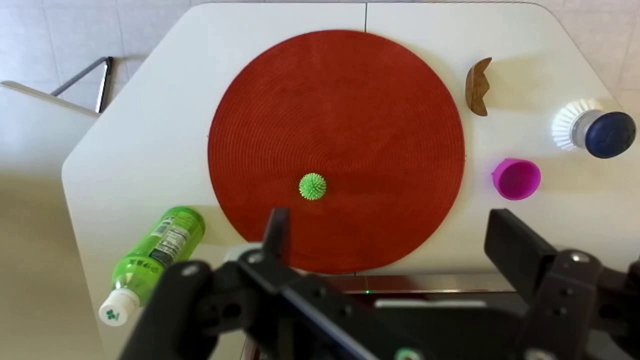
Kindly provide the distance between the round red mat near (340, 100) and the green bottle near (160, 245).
~30.4 cm

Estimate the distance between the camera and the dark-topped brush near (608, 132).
~42.6 cm

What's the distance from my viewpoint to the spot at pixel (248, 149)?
~53.6 cm

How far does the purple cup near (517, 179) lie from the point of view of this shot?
~52.5 cm

